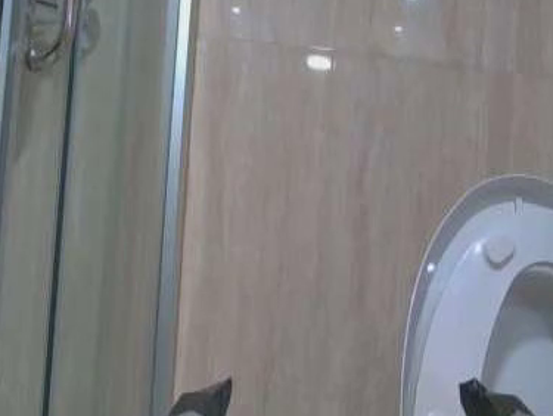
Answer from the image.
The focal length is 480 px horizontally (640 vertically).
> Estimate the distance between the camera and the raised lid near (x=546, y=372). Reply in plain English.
The camera sees the raised lid near (x=546, y=372) at a depth of 63.8 cm.
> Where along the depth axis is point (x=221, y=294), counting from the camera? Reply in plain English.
In this image, the depth of point (x=221, y=294) is roughly 95.9 cm.
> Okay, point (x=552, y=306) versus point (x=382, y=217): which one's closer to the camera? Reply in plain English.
Of point (x=382, y=217) and point (x=552, y=306), the one nearer the lens is point (x=552, y=306).
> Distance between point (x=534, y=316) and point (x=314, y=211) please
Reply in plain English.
The vector from point (x=534, y=316) to point (x=314, y=211) has a length of 43.8 cm.
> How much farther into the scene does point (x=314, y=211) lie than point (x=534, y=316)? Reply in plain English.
Relative to point (x=534, y=316), point (x=314, y=211) is further back by 30.3 cm.
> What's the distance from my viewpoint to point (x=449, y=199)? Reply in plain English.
The photo places point (x=449, y=199) at a depth of 93.1 cm.
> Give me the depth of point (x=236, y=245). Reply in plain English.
The estimated depth of point (x=236, y=245) from the camera is 96.3 cm.
